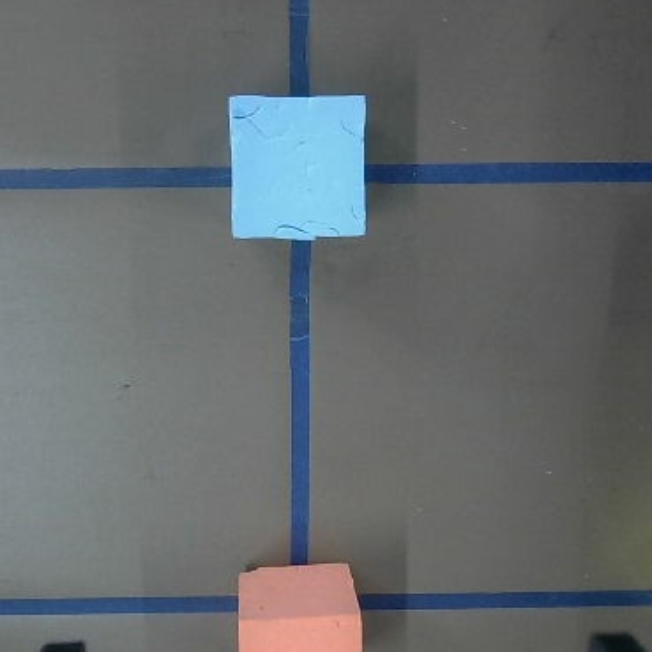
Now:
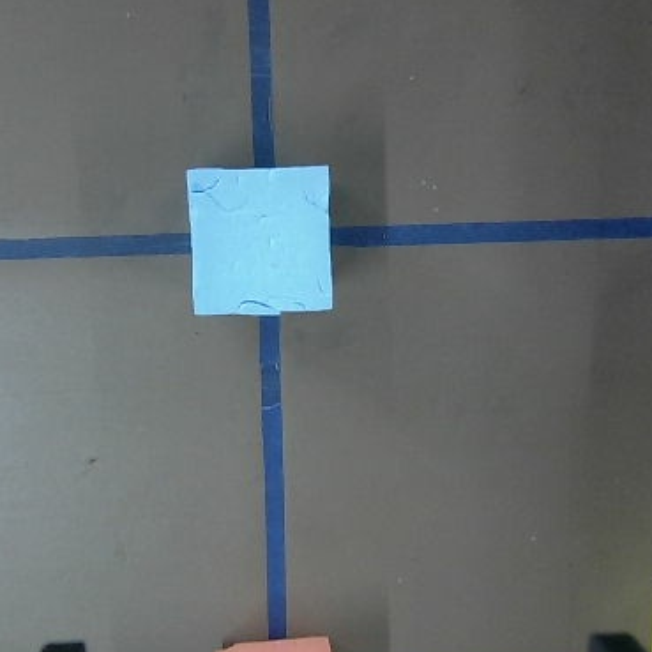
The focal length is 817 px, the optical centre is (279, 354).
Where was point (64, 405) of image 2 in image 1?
[101, 332]
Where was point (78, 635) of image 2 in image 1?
[108, 555]
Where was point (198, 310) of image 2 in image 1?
[237, 232]
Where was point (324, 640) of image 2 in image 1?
[344, 567]
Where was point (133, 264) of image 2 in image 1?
[171, 195]
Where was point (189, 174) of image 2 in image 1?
[232, 100]
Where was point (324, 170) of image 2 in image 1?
[361, 100]
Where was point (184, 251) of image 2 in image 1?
[220, 184]
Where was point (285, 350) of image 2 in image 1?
[314, 283]
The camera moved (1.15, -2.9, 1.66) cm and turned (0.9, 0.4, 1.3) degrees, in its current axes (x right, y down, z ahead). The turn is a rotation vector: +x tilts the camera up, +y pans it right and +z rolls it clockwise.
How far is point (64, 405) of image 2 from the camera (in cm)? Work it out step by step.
Match in image 1: (101, 332)
Lens distortion: small
Corrected for the turn = (101, 332) rotated by (-0.9, -0.4, -1.3) degrees = (95, 349)
Disparity in y = 349 − 405 = -56 px
Pixels from centre = 349 − 354 = -5 px
Depth = (focal length × move down − pixels from centre × move ahead) / disparity = (817 × (-2.9) − (-5) × 1.66) / (-56) = (-2369.3 − (-8.3)) / (-56) = -2361 / (-56) = 42.2 cm
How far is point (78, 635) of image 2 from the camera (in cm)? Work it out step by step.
Match in image 1: (108, 555)
Lens distortion: small
Corrected for the turn = (108, 555) rotated by (-0.9, -0.4, -1.3) degrees = (106, 573)
Disparity in y = 573 − 635 = -62 px
Pixels from centre = 573 − 354 = 219 px
Depth = (focal length × move down − pixels from centre × move ahead) / disparity = (817 × (-2.9) − 219 × 1.66) / (-62) = (-2369.3 − 363.54) / (-62) = -2732.84 / (-62) = 44.1 cm
